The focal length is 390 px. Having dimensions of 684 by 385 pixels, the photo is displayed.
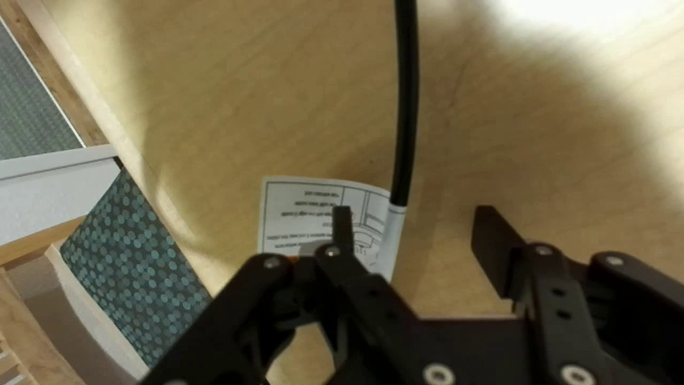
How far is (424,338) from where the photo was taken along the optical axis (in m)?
0.078

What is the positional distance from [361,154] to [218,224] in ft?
0.289

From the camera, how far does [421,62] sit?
0.532 feet

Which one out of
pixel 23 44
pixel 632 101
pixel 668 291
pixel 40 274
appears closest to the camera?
pixel 668 291

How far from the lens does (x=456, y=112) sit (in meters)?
0.163

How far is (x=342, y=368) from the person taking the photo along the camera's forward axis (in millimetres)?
83

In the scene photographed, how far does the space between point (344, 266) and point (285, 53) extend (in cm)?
10.8

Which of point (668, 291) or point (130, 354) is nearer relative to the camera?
point (668, 291)

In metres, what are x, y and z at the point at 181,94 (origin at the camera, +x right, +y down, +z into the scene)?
(-0.082, -0.050, 0.197)

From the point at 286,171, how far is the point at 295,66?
4.9 centimetres

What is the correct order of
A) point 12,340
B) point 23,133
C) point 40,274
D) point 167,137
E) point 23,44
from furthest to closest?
1. point 23,133
2. point 23,44
3. point 40,274
4. point 12,340
5. point 167,137

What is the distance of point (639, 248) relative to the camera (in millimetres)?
158

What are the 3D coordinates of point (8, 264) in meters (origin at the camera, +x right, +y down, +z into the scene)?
(-0.547, 0.116, 0.640)

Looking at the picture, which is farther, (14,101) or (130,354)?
(14,101)

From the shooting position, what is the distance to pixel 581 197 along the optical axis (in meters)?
0.159

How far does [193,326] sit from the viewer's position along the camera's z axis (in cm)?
9.1

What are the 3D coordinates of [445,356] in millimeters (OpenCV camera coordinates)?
(19, 31, 74)

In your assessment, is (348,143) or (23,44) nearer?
(348,143)

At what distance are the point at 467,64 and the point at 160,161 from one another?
16.1cm

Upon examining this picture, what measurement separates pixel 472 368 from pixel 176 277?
58.5 centimetres

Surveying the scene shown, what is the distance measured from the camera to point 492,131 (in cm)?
16.1

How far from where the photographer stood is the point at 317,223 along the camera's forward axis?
6.70 inches
